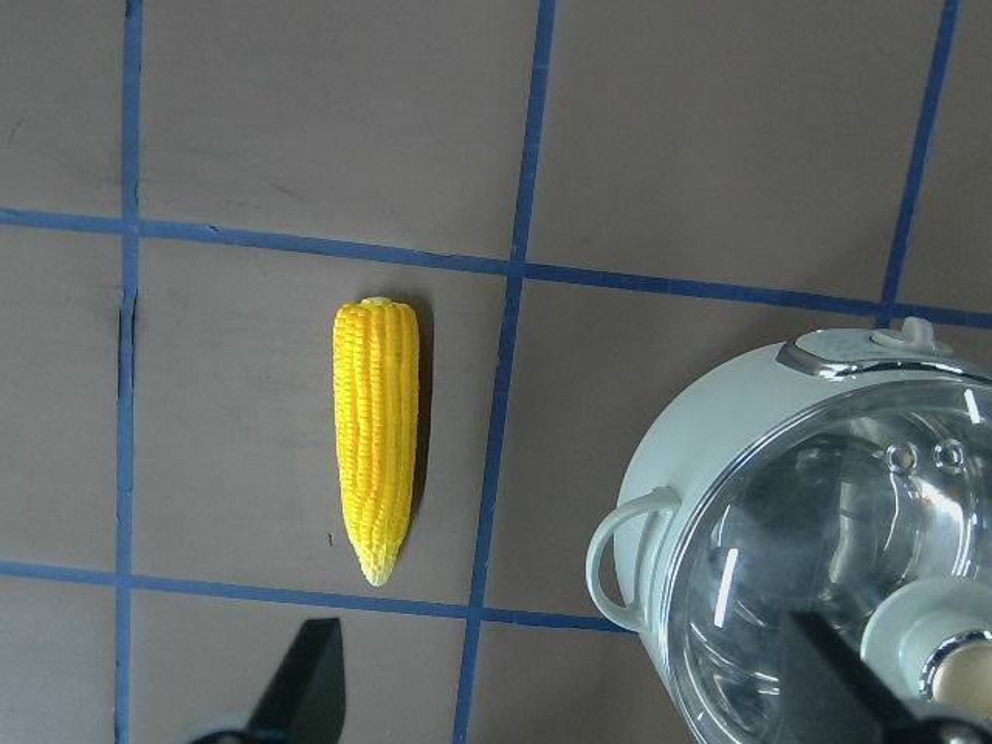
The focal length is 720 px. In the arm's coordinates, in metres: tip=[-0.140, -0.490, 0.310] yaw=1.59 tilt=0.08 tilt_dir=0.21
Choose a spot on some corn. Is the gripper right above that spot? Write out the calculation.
Corn: pixel (377, 337)
Spot straight below the gripper: (512, 375)
Error right in the picture ≈ -0.079 m
Error up in the picture ≈ 0.033 m
Picture right, in the arm's axes = (cos(yaw), sin(yaw)) = (cos(1.59), sin(1.59)) = (-0.019, 1.000)
Picture up, in the arm's axes = (-sin(yaw), cos(yaw)) = (-1.000, -0.019)
Move = error right · picture right + error up · picture up = -0.079 · (-0.019, 1.000) + 0.033 · (-1.000, -0.019) = (-0.031, -0.080) m
Goal = tip + move = (-0.140, -0.490) + (-0.031, -0.080) = (-0.171, -0.570) m
Length of the move = √((-0.031)² + (-0.080)²) = 0.086 m
Lined up (within 0.02 m)? 0.086 ≥ 0.02, so no
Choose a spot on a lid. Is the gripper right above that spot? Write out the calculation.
Lid: pixel (862, 499)
Spot straight below the gripper: (512, 375)
Error right in the picture ≈ 0.213 m
Error up in the picture ≈ -0.070 m
Picture right, in the arm's axes = (cos(yaw), sin(yaw)) = (cos(1.59), sin(1.59)) = (-0.019, 1.000)
Picture up, in the arm's axes = (-sin(yaw), cos(yaw)) = (-1.000, -0.019)
Move = error right · picture right + error up · picture up = 0.213 · (-0.019, 1.000) + (-0.070) · (-1.000, -0.019) = (0.066, 0.214) m
Goal = tip + move = (-0.140, -0.490) + (0.066, 0.214) = (-0.074, -0.276) m
Length of the move = √(0.066² + 0.214²) = 0.224 m
Lined up (within 0.02 m)? 0.224 ≥ 0.02, so no
